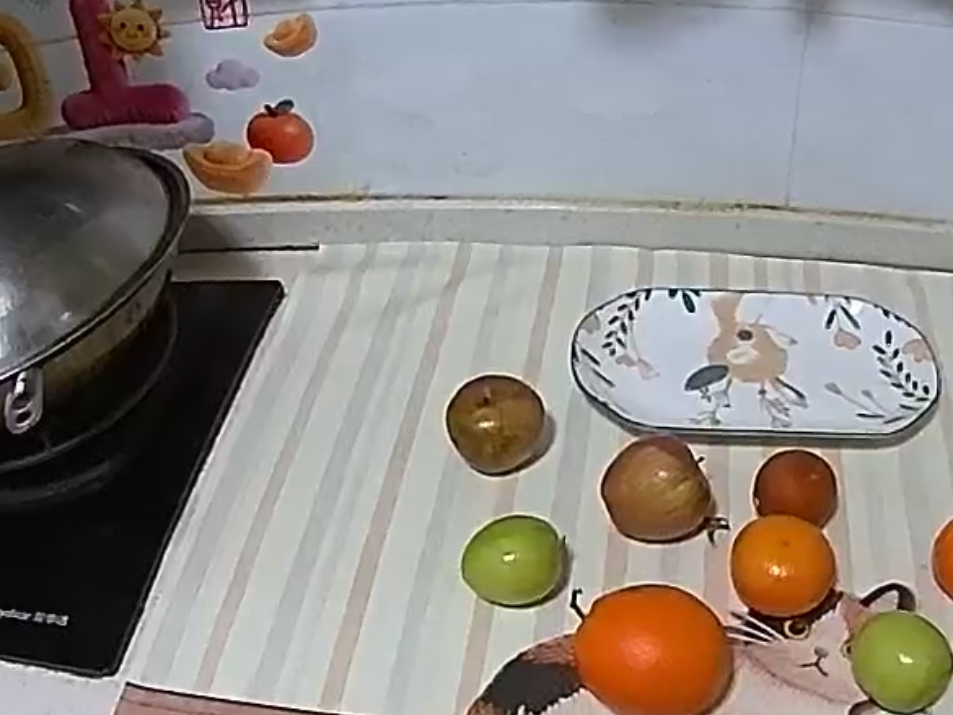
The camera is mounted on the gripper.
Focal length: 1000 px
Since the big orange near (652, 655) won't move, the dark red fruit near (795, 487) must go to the left in the image to meet it.
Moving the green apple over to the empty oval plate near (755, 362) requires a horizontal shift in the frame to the left.
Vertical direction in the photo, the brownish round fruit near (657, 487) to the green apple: down.
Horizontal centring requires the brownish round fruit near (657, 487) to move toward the left.
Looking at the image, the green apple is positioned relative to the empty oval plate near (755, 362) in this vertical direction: down.
